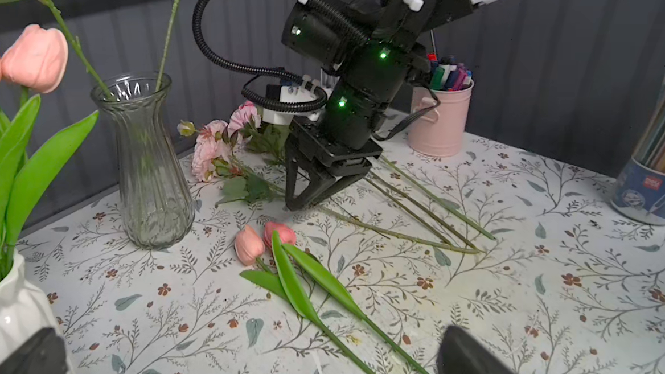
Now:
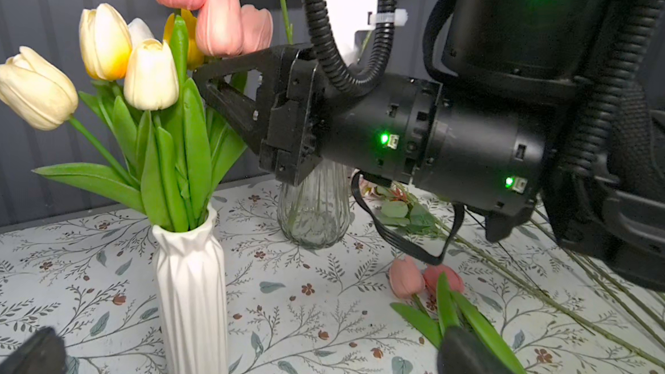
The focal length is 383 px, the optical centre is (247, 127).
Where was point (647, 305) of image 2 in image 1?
[420, 202]
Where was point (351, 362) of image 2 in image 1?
[211, 342]
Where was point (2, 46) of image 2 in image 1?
out of view
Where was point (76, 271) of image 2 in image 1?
out of view
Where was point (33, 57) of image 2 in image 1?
out of view
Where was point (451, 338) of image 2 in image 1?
on the gripper
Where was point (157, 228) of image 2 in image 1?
out of view
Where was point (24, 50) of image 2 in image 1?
out of view
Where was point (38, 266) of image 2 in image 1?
out of view
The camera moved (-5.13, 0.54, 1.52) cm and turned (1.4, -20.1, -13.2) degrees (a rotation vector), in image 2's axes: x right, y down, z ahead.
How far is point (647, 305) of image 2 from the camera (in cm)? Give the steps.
Same point in image 1: (420, 202)
Lens distortion: small, but non-square pixels can throw off triangulation
Depth by eye ≈ 43.5 cm
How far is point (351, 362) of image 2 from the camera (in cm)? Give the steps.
Same point in image 1: (211, 342)
Lens distortion: small, but non-square pixels can throw off triangulation
Depth by eye ≈ 38.7 cm
